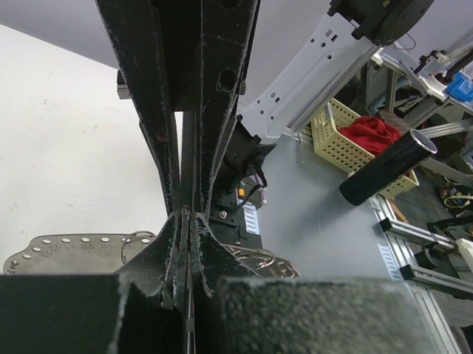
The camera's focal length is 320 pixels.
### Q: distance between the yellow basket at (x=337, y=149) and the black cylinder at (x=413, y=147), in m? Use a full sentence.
Measured in 3D, the distance from the yellow basket at (x=337, y=149) to the black cylinder at (x=413, y=147) is 0.190 m.

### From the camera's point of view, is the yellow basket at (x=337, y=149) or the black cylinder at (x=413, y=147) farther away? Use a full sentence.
In terms of distance to the camera, between the black cylinder at (x=413, y=147) and the yellow basket at (x=337, y=149) the larger belongs to the yellow basket.

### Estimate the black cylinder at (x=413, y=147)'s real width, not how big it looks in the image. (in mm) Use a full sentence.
The estimated width of the black cylinder at (x=413, y=147) is 65 mm.

